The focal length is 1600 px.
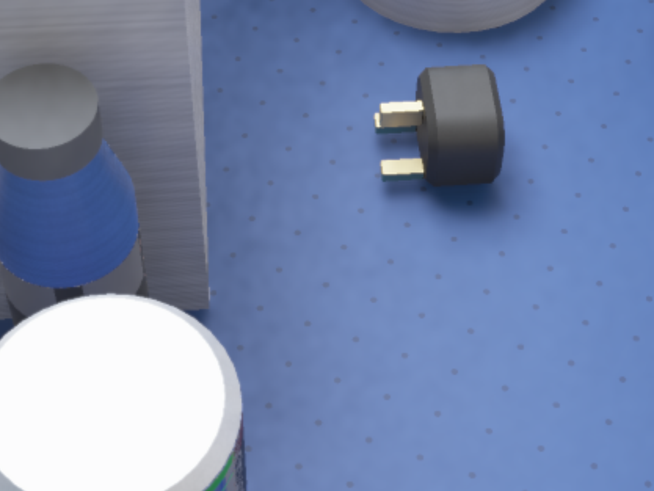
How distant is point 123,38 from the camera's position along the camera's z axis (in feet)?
1.420

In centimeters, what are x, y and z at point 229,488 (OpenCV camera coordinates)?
(-2.3, 5.8, 38.1)

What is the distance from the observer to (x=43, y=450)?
14.40 inches

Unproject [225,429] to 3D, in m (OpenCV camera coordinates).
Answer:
(-0.024, 0.043, 0.372)

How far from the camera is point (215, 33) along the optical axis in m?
0.615

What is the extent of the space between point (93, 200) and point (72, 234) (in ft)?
0.037

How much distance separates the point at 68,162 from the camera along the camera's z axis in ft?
1.365

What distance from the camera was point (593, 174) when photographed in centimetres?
57.5

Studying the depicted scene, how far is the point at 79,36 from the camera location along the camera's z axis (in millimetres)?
431

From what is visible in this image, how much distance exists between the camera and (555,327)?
0.536 metres

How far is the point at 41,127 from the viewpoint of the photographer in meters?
0.413

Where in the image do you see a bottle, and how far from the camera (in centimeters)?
[58, 195], 42.5 centimeters
